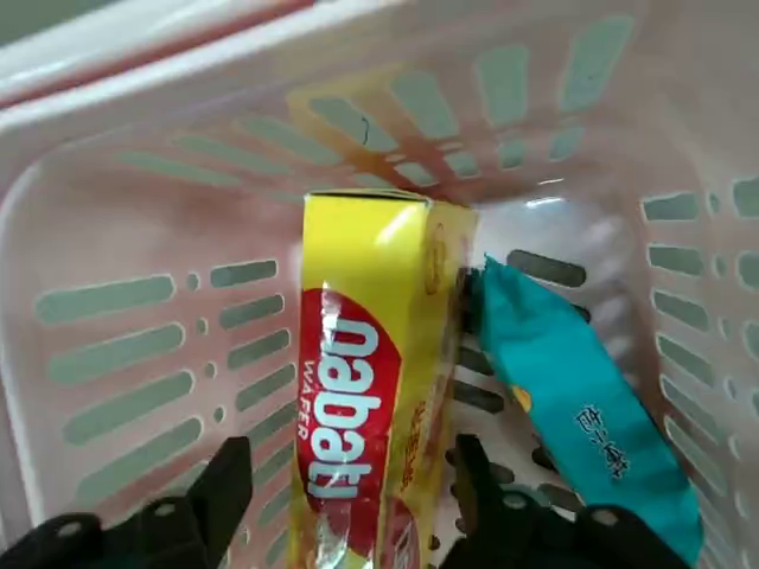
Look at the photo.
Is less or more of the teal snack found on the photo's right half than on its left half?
more

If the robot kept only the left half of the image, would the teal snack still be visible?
no

